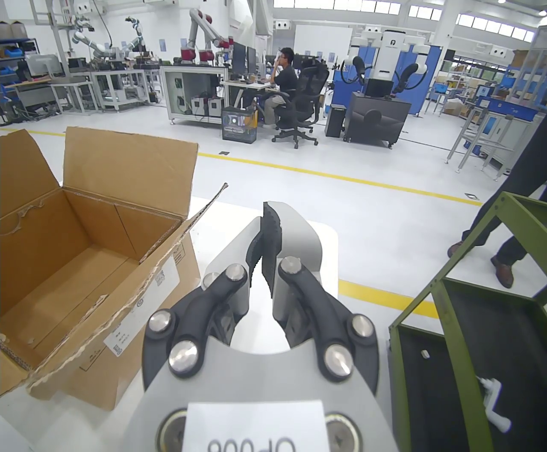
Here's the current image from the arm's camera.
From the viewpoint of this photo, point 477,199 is 1999 mm away.
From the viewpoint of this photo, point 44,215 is 369 mm away.
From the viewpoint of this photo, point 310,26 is 4951 mm away.
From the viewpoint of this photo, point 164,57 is 5321 mm away.
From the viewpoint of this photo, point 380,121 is 2817 mm away.
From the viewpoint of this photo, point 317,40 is 5033 mm away.
